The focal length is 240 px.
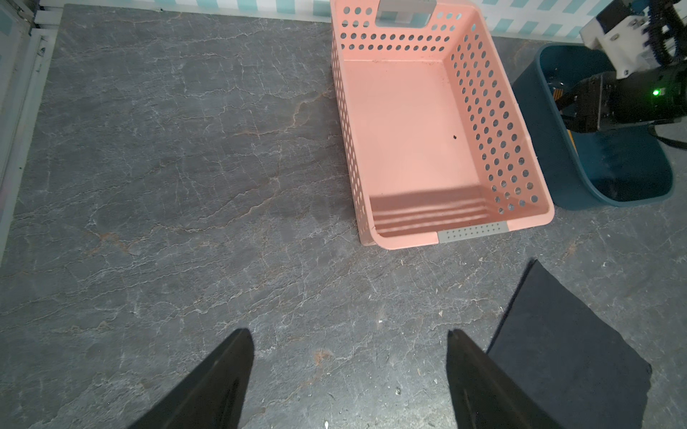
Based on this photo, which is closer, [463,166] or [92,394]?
[92,394]

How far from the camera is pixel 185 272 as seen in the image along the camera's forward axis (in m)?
0.26

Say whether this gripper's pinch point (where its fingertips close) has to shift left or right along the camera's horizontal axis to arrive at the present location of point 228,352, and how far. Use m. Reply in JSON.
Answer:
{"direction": "left", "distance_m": 0.040}

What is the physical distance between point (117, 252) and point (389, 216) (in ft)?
1.00

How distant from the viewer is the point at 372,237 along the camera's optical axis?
21.7 cm

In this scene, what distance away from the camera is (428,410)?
0.859 feet

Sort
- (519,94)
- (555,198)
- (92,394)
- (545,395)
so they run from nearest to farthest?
1. (92,394)
2. (545,395)
3. (555,198)
4. (519,94)

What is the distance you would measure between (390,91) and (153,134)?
1.062ft

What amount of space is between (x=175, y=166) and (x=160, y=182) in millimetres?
23

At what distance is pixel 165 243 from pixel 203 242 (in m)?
0.04

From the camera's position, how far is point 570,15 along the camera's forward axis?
476 mm

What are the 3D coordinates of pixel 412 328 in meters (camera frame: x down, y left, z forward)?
(0.133, -0.076, 0.282)

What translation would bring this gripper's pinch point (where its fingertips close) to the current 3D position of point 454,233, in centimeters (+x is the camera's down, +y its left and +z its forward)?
(-2.7, -10.3, 13.7)

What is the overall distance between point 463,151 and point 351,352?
29.9 centimetres

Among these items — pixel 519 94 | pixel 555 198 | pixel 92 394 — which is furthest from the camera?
pixel 519 94

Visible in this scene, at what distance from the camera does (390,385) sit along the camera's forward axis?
0.26m

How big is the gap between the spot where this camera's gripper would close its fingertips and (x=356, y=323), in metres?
0.19

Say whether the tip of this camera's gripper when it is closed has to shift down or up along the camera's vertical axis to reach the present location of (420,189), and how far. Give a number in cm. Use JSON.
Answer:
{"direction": "up", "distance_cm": 7.5}

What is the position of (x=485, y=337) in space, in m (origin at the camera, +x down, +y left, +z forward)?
(0.149, -0.168, 0.293)

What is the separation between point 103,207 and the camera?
0.862 feet

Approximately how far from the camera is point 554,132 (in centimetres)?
33.4

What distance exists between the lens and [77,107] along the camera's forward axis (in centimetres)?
28.7

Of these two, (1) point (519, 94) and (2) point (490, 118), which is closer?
(2) point (490, 118)

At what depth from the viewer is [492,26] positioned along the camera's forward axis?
475 mm

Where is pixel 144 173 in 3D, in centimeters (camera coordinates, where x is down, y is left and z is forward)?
(-3.8, 23.8, 27.9)

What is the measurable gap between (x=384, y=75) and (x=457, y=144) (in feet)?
0.49

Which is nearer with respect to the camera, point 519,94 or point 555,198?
point 555,198
